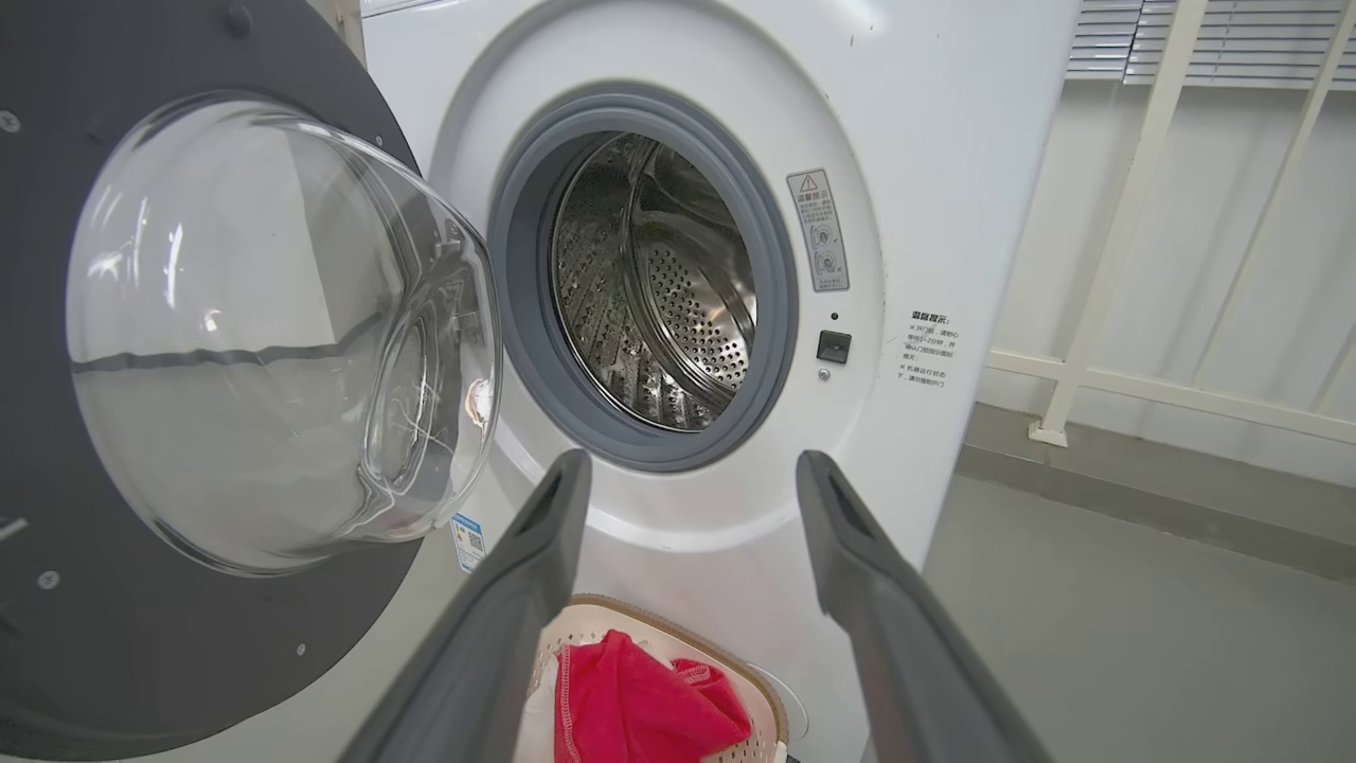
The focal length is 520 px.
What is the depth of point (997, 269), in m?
0.294
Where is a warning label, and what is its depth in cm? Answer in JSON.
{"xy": [812, 194], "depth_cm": 35.0}
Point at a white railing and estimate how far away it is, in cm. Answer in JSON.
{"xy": [1066, 369], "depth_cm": 98.7}
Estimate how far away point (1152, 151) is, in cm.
78.9
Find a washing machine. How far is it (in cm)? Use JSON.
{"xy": [628, 240], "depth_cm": 77.5}
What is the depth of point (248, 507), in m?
0.266
